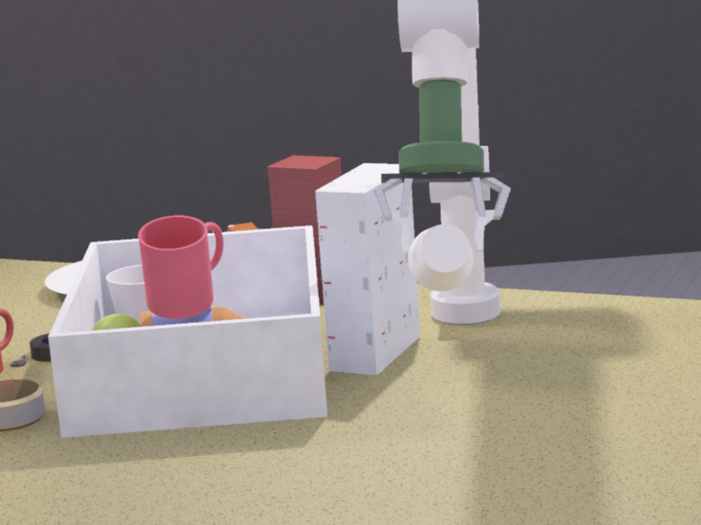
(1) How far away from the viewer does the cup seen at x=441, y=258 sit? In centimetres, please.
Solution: 144 cm
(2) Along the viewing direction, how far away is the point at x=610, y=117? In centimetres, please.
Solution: 463 cm
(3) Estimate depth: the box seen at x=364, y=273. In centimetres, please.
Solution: 181 cm
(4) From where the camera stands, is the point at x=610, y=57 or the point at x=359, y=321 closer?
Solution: the point at x=359, y=321
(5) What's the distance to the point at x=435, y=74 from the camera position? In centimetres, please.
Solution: 148 cm
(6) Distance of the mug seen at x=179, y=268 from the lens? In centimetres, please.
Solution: 181 cm
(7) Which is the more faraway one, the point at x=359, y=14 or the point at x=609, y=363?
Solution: the point at x=359, y=14
